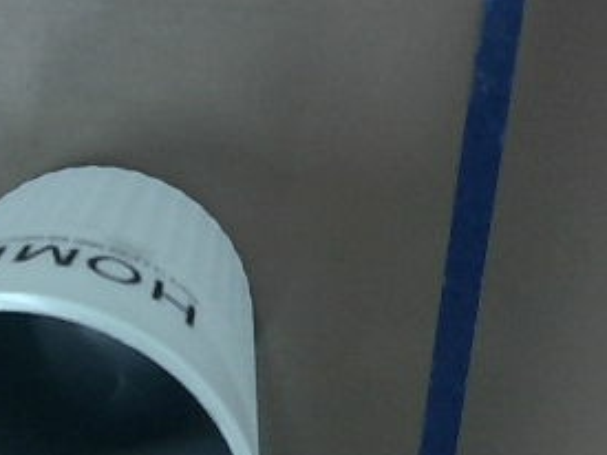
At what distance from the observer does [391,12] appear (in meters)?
0.24

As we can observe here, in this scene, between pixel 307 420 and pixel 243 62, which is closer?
pixel 243 62

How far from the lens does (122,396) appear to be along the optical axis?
0.27 metres

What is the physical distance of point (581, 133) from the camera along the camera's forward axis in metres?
0.25

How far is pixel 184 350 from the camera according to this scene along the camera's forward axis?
167 mm

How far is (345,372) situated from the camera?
269 millimetres

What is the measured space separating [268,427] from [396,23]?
4.34 inches

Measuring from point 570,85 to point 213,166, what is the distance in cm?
8.7

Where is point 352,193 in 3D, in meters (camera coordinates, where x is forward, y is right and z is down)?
(0.255, 0.012, -0.008)

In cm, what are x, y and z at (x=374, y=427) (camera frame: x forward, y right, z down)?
(27.4, 1.9, 5.3)

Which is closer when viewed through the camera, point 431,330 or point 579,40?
point 579,40

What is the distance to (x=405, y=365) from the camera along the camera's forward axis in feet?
0.88

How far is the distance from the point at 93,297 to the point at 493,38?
0.410 feet

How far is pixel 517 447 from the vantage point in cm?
27.7

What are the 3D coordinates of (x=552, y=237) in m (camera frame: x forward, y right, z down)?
(0.261, 0.062, 0.003)

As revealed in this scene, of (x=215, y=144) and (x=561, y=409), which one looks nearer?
(x=215, y=144)

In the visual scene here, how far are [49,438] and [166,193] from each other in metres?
0.07

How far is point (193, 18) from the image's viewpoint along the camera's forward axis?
0.24 metres

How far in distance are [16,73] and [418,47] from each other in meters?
0.10

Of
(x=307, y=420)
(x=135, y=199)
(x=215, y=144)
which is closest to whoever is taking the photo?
(x=135, y=199)

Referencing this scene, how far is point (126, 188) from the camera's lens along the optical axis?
0.781ft

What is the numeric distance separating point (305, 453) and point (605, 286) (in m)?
0.09

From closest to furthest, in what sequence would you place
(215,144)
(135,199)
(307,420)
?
(135,199)
(215,144)
(307,420)
